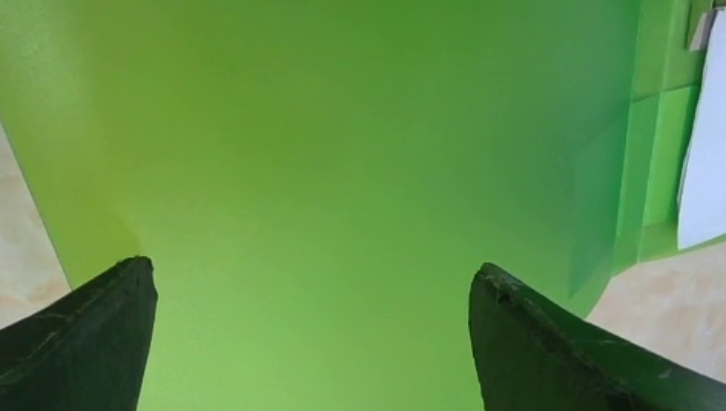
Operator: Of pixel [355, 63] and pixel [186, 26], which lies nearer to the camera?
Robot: pixel [186, 26]
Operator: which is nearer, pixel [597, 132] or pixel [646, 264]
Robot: pixel [597, 132]
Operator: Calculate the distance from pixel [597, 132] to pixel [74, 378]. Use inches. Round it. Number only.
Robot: 10
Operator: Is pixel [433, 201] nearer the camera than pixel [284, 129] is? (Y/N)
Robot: N
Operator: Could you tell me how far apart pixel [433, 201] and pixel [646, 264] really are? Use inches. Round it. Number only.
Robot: 6
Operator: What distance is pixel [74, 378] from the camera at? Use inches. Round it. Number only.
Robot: 4
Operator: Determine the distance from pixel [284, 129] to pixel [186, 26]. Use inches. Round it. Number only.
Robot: 2
